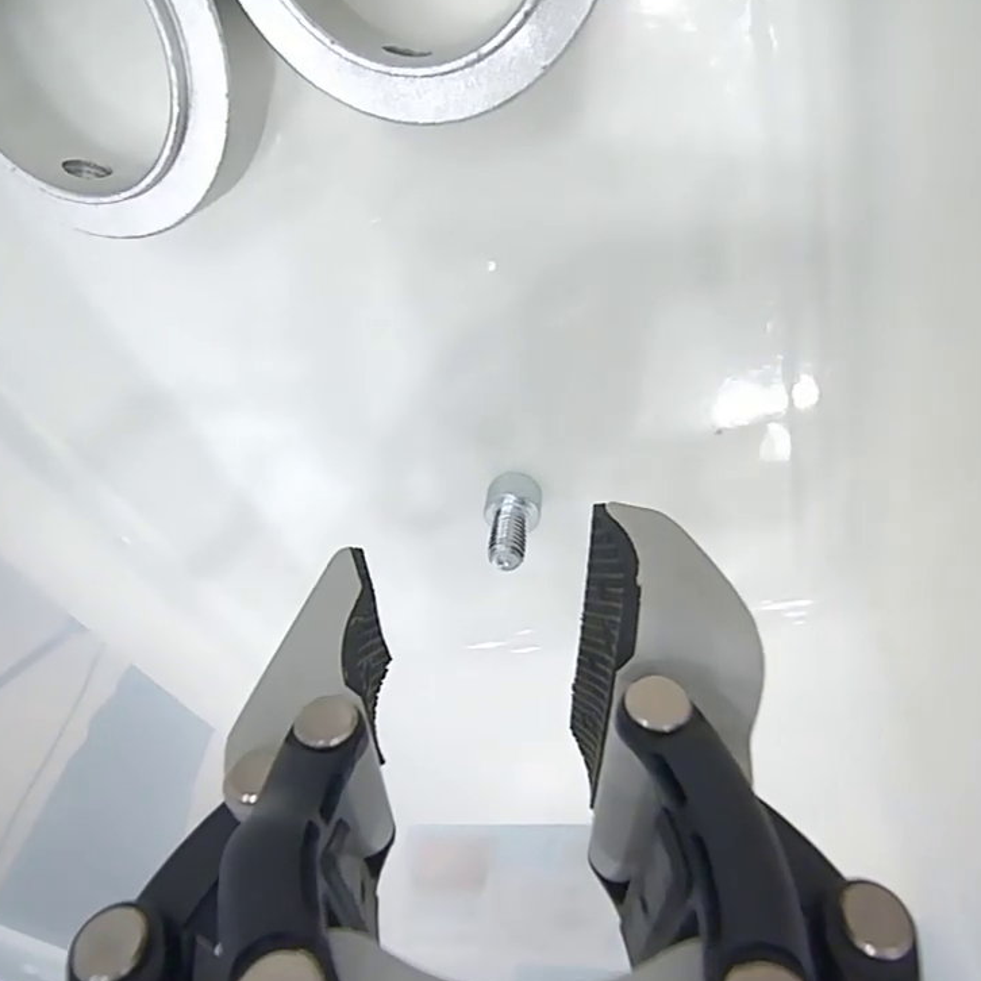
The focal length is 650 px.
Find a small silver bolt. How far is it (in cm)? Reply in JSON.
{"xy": [514, 496], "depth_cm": 14.8}
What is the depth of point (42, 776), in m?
0.17
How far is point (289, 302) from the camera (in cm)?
12.1
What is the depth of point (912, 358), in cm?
11.4
